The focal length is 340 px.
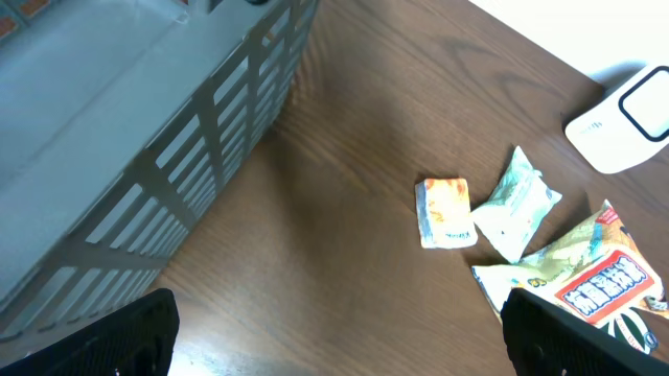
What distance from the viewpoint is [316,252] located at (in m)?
0.349

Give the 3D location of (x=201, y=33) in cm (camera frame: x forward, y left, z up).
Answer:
(8.9, 3.6, 4.1)

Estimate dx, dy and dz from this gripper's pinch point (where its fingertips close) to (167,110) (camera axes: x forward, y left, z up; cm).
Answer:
(-0.9, 4.2, 5.4)

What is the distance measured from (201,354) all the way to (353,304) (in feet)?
0.486

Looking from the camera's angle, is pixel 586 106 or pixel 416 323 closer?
pixel 416 323

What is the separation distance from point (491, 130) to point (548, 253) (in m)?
0.166

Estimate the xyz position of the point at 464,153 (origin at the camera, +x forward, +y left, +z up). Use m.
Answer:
(0.422, -0.159, 0.045)

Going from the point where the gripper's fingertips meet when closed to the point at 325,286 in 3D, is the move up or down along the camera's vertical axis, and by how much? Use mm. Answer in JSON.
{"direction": "down", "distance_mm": 65}

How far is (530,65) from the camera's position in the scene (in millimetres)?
491

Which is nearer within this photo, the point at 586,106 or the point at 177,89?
the point at 177,89

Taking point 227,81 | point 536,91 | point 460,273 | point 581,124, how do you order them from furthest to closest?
1. point 536,91
2. point 581,124
3. point 460,273
4. point 227,81

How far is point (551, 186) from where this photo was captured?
0.438 meters

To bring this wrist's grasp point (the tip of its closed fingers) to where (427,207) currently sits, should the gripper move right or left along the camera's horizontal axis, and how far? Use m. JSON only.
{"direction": "right", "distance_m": 0.098}

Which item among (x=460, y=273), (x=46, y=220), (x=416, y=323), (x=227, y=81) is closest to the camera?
(x=46, y=220)

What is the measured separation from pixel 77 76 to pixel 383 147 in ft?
1.043

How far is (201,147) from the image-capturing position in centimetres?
16.4

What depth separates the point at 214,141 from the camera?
7.07 inches

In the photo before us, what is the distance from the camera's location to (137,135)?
84mm

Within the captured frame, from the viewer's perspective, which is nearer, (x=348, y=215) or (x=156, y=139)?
(x=156, y=139)

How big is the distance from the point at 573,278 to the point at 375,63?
327 mm

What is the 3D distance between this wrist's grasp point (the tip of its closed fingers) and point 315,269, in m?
0.254

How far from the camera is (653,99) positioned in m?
0.414

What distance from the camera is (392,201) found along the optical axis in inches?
15.08

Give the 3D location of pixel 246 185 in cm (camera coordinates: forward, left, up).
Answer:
(35.2, 9.4, 0.4)

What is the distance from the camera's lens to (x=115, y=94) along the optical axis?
8.2 centimetres

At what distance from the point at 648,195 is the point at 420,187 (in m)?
0.355
